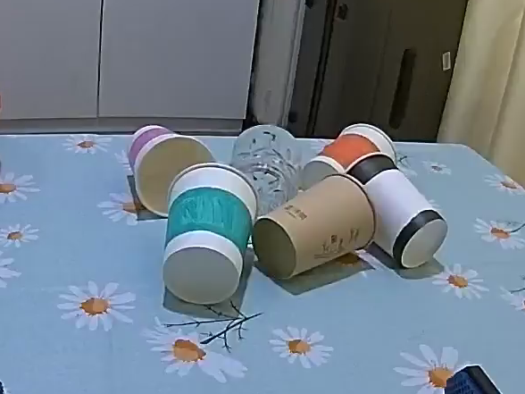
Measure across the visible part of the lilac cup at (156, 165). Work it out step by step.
Actual span ≈ 6.9 cm
Opposite edges: (132, 197), (180, 135)
Apparent span = √((180 − 132)² + (197 − 135)²) = 78 px
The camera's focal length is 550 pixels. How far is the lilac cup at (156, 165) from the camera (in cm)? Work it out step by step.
Depth = focal length × actual span / apparent span = 550 × 6.9 / 78 = 48.7 cm
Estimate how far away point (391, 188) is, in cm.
46.8
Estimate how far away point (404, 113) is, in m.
1.421
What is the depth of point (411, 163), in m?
0.693
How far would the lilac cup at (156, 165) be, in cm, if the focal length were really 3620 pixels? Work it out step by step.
Depth = focal length × actual span / apparent span = 3620 × 6.9 / 78 = 320.2 cm
